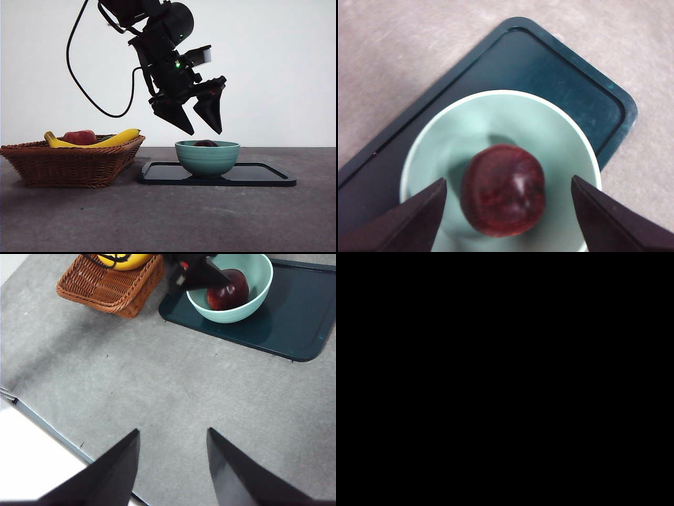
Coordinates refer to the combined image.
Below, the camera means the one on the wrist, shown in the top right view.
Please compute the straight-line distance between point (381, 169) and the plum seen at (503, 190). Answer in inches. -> approximately 4.4 in
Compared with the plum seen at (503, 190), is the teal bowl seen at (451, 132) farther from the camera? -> yes
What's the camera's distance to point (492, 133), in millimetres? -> approximately 204 mm
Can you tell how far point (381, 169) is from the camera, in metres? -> approximately 0.197 m
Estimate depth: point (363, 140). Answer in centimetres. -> approximately 20.5 cm
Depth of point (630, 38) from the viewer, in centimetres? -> approximately 25.7 cm
